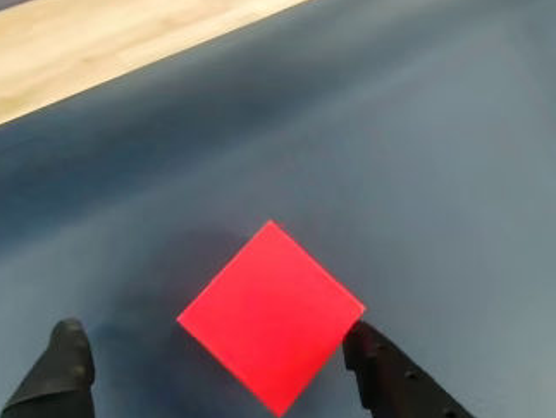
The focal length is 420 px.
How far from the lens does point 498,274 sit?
154 mm

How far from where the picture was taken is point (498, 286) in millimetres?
153

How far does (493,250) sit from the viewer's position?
155 millimetres

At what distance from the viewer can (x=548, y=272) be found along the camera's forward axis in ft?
0.511

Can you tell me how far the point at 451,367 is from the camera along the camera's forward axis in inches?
5.76

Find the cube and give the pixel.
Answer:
(272,313)
